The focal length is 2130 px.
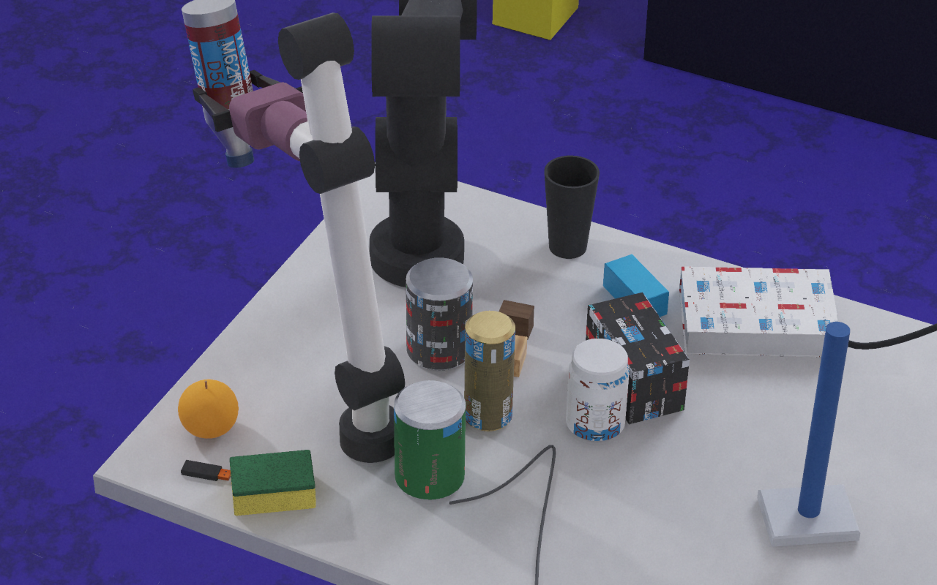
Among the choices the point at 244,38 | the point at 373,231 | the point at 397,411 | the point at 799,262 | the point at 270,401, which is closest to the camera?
the point at 397,411

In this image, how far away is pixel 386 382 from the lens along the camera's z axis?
87.34 inches

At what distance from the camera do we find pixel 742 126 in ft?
13.317

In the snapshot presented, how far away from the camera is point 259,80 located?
2308 millimetres

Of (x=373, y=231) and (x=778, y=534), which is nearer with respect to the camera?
(x=778, y=534)

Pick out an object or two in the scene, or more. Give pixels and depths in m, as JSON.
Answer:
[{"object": "cup", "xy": [569, 203], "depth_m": 2.488}, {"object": "can", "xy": [430, 439], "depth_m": 2.171}]

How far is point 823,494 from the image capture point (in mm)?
2225

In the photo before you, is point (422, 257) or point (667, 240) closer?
point (422, 257)

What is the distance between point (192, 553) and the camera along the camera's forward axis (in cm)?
318.0

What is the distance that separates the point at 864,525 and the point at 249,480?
2.104 feet

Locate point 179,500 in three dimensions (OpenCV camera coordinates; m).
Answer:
(-0.303, 0.218, 2.228)

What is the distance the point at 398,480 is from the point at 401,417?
0.094m

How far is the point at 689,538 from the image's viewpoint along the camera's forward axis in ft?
7.198

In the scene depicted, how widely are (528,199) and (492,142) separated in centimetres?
18.7

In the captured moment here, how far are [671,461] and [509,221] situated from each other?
454mm

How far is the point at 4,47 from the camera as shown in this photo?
4.240 m

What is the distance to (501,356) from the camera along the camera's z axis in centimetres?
224.5

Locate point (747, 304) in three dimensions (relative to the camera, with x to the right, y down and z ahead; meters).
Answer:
(0.320, 0.014, 2.434)
